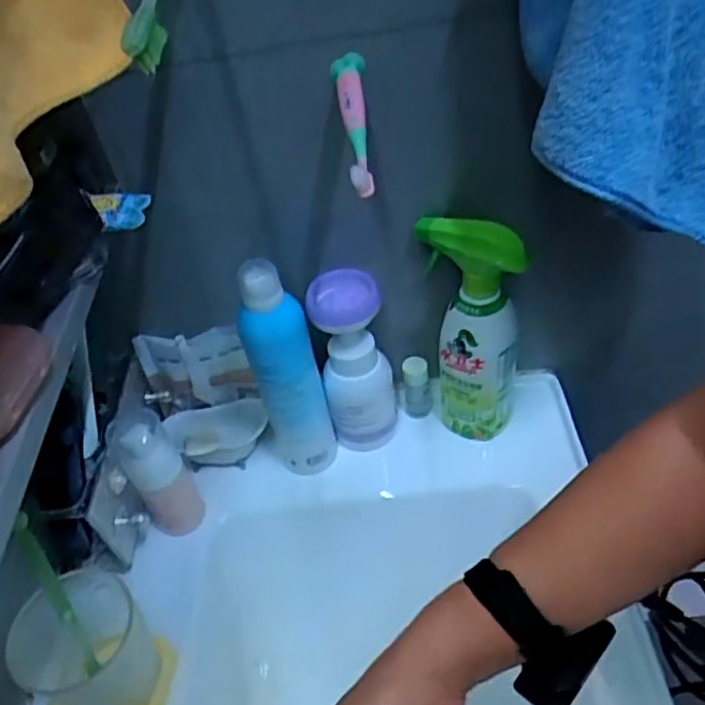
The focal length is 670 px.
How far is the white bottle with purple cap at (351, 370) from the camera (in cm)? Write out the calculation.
Endpoints: (336, 269), (373, 449)
Real span: about 17.8 cm
Apparent span = sqrt((373 - 336)^2 + (449 - 269)^2) = 184 px
Distance = focal length * real span / apparent span = 670 * 17.8 / 184 = 64.8 cm
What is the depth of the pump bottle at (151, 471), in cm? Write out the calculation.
Endpoints: (121, 415), (193, 530)
Real span: about 12.5 cm
Apparent span = sqrt((193 - 121)^2 + (530 - 415)^2) = 136 px
Distance = focal length * real span / apparent span = 670 * 12.5 / 136 = 61.6 cm
